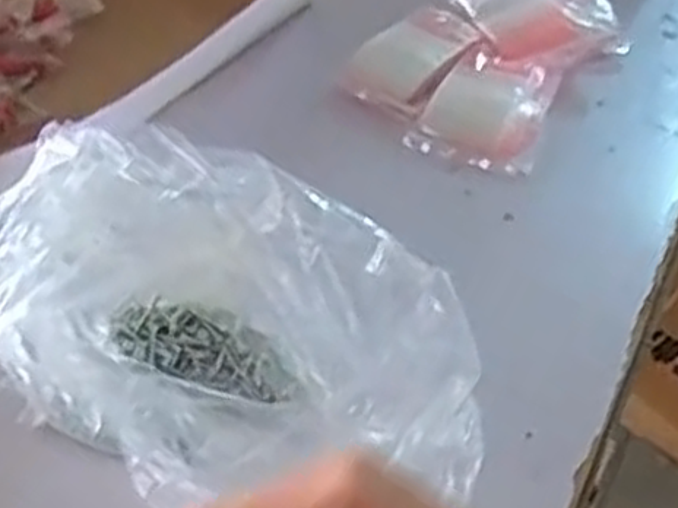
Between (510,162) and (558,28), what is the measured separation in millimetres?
124

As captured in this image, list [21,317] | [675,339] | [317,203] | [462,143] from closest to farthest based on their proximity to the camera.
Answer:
[21,317] → [317,203] → [462,143] → [675,339]

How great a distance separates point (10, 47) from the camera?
72.9 cm

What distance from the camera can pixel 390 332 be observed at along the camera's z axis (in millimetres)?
486

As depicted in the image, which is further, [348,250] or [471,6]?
[471,6]

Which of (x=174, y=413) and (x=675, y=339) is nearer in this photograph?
(x=174, y=413)

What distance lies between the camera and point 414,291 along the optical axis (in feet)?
1.622

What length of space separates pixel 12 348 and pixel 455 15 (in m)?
0.414

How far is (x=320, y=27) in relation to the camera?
80.1 centimetres

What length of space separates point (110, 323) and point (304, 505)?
24.0cm

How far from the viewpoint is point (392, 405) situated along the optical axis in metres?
0.460

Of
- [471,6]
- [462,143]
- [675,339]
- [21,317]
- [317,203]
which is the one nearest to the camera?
[21,317]

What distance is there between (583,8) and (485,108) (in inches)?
5.40

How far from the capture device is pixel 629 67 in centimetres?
71.1

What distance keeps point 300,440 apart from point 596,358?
1.479 feet

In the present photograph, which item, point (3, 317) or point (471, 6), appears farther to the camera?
point (471, 6)

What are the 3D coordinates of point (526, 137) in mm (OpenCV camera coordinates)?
(115, -71, 654)

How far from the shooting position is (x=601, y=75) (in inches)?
28.11

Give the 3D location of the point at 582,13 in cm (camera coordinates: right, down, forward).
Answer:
(16.6, -16.4, 73.7)

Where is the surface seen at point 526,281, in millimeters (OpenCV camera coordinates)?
(144, 21, 817)

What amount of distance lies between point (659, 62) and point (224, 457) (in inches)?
16.82

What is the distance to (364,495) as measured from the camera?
0.316m

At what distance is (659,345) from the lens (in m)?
1.139
